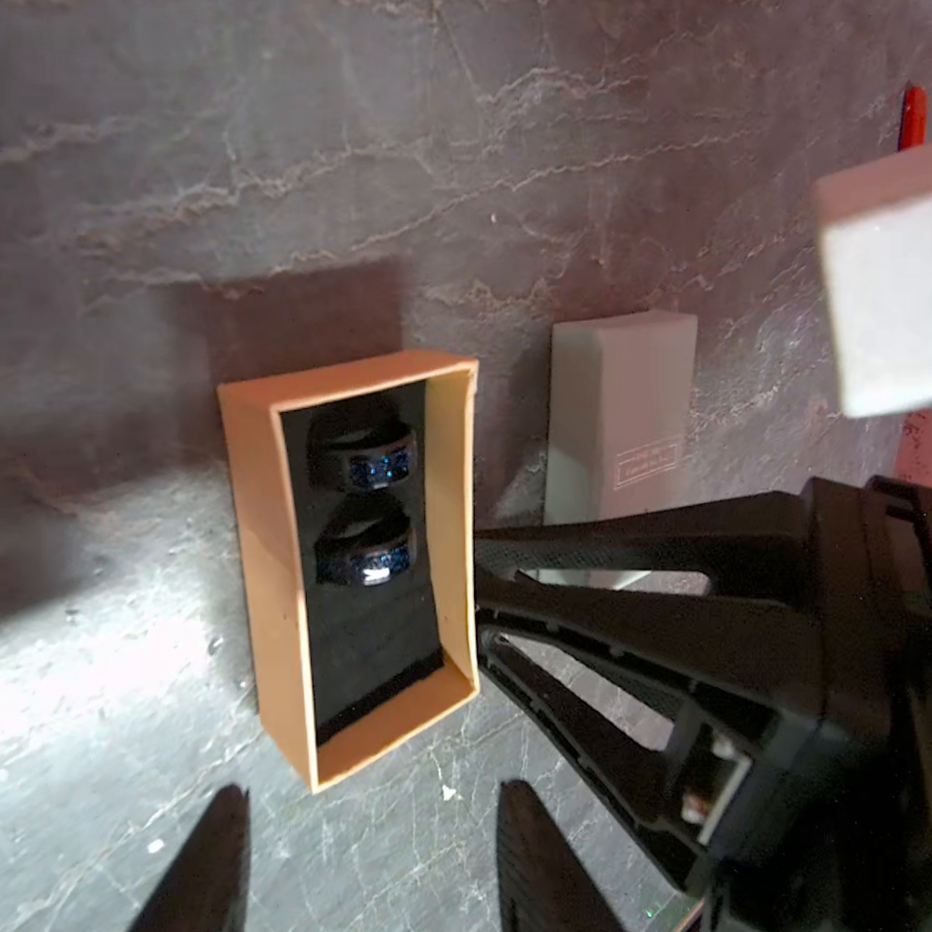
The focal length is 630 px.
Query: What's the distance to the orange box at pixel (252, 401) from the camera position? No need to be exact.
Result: 11 cm
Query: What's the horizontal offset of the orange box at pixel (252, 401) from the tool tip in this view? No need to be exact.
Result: 2 cm left
